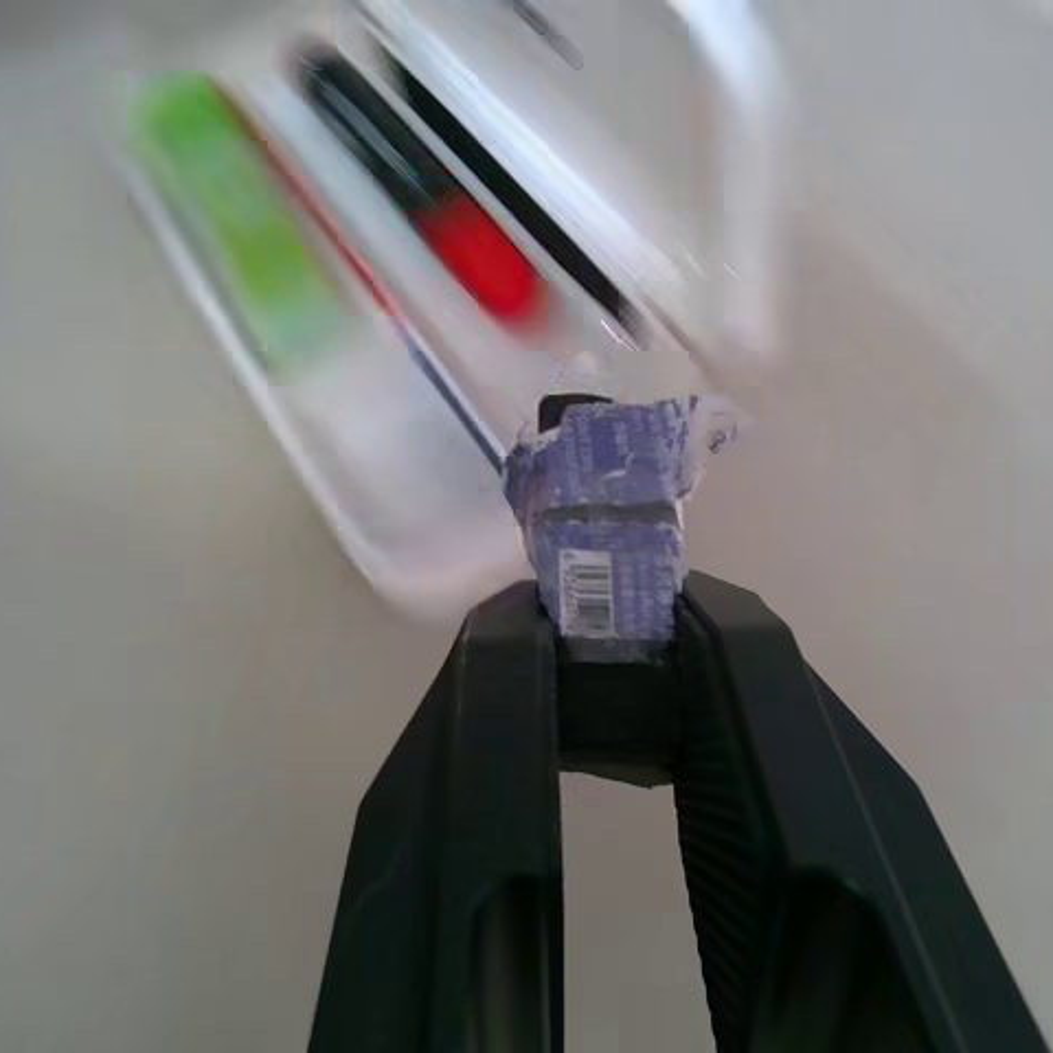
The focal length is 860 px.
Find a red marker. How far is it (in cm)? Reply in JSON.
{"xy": [453, 224], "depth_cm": 23.9}
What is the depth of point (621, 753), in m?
0.079
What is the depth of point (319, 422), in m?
0.223
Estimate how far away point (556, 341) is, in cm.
22.1
